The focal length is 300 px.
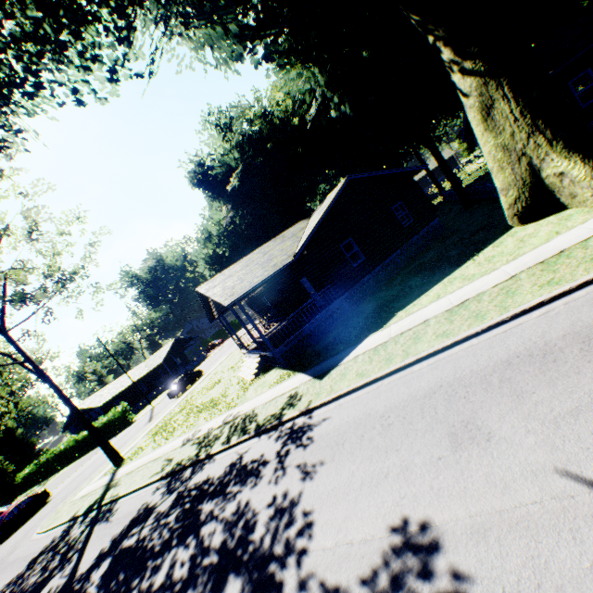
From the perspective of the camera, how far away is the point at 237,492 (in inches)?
312

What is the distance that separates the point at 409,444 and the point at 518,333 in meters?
3.47

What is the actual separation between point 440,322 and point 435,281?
15.0 feet

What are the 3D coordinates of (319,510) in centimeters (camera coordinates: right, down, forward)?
(43, 402, 558)

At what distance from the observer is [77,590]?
28.6 ft

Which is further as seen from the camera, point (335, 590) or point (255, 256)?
point (255, 256)

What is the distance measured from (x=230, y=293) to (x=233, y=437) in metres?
7.19

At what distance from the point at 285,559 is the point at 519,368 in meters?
5.40

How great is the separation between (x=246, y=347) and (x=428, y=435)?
18.1 meters

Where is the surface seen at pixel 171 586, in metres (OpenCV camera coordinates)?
(-2.65, 6.16, 6.30)

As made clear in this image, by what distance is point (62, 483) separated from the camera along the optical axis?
3091cm

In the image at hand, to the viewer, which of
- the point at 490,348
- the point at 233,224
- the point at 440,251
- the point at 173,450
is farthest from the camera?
the point at 233,224

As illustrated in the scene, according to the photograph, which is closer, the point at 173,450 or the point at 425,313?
the point at 425,313

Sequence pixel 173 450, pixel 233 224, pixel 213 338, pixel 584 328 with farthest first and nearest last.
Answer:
pixel 213 338
pixel 233 224
pixel 173 450
pixel 584 328

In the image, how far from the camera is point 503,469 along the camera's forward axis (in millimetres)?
4117

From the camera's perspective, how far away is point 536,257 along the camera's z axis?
877cm

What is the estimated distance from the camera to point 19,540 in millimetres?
19500

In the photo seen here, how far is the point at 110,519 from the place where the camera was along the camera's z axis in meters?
12.3

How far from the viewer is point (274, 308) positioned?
91.8 feet

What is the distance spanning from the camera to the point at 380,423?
6.69 metres

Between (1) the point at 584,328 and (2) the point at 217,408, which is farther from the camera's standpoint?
(2) the point at 217,408

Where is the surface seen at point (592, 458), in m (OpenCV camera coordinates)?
(3.57, 1.95, 3.58)

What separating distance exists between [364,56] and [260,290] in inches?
792
